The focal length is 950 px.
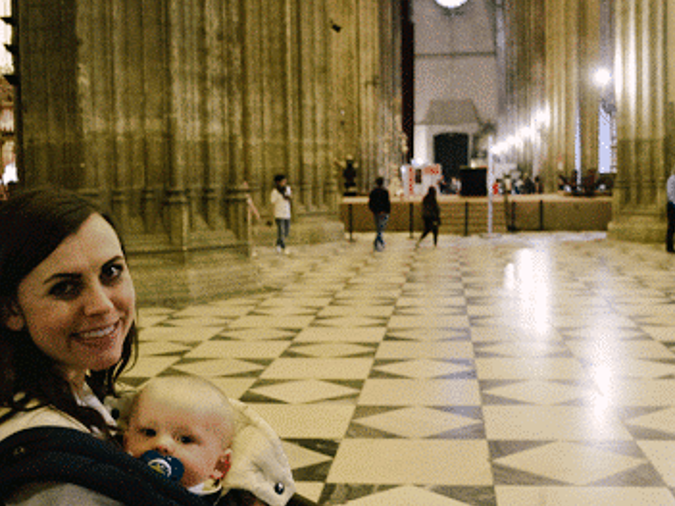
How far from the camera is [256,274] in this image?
12.6m

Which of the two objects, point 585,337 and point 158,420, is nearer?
point 158,420

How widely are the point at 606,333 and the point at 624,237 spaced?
1271cm

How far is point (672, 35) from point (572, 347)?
13056 mm

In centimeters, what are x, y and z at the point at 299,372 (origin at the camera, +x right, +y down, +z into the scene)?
(-28, 88, 699)

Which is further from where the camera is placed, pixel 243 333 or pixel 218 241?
pixel 218 241

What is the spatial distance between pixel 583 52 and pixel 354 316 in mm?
28781

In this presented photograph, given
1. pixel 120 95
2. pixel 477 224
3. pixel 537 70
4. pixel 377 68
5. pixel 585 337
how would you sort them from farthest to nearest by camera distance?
1. pixel 537 70
2. pixel 377 68
3. pixel 477 224
4. pixel 120 95
5. pixel 585 337

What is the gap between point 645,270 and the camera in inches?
570

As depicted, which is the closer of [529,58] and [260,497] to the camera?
[260,497]

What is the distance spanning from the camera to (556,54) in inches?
1468

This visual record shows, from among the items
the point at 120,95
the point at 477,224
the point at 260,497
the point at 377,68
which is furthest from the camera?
the point at 377,68

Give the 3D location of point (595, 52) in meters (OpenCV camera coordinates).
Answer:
(9.63, -7.47, 35.93)

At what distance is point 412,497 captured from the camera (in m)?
4.17

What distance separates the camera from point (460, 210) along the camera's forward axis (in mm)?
27281

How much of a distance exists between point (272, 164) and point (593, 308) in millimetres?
10434

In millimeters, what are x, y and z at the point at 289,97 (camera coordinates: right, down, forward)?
(-1001, -3230, 19784)

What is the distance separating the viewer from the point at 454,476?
14.6 ft

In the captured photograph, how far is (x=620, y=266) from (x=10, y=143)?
26.0 meters

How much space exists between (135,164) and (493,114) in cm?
6159

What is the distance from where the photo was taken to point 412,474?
450cm

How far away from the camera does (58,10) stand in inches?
427

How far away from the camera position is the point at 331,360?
7447 mm
